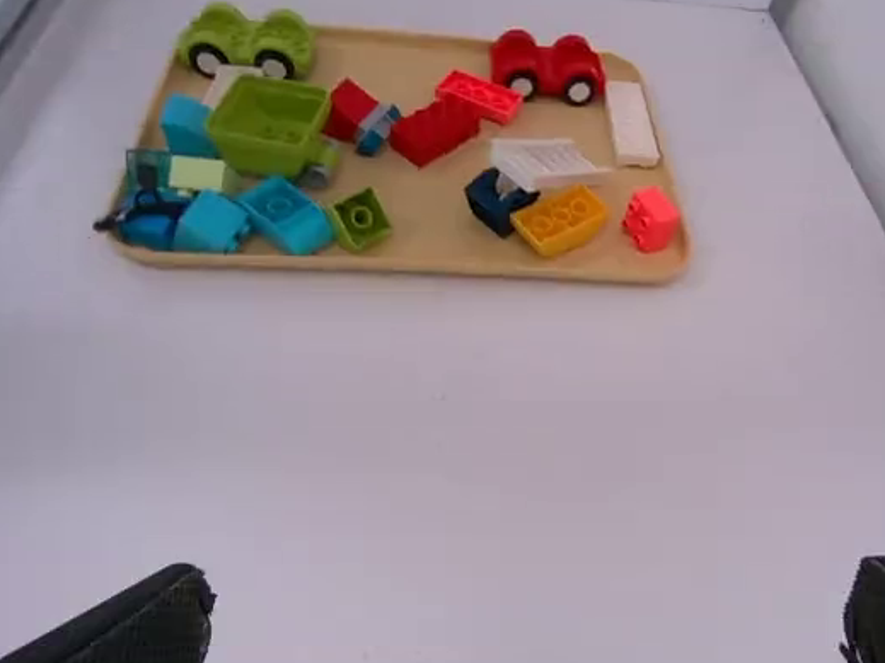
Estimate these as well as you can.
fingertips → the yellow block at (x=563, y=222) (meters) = 0.373
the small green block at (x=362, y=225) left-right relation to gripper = left
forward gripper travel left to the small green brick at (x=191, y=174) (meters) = 0.344
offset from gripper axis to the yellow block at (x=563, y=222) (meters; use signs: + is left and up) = -0.021, -0.043
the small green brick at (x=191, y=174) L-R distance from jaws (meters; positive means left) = +0.209
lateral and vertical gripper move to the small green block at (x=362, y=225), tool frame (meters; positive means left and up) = +0.108, -0.039
